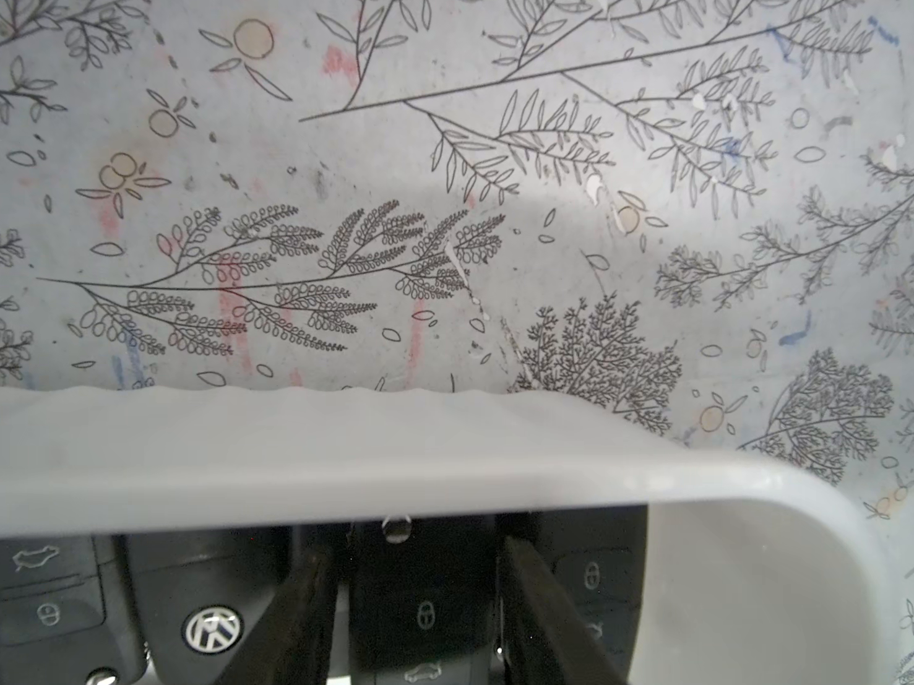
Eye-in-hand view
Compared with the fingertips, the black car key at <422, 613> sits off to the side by 0.2 centimeters right.
